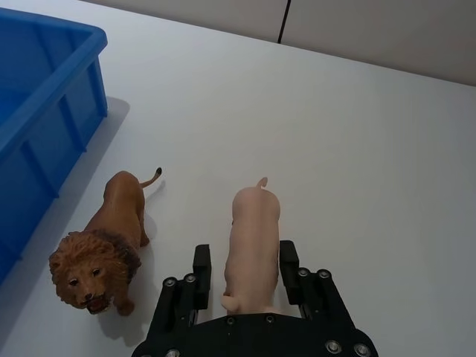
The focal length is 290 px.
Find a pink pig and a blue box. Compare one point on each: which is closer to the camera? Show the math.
Pink pig: at (251, 263), depth ≈ 15.6 cm
Blue box: at (53, 107), depth ≈ 18.0 cm
Compare the depths: 15.6 < 18.0
Closer to the camera: pink pig
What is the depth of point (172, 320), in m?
0.125
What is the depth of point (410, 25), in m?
0.393
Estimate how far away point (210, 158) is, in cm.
25.5
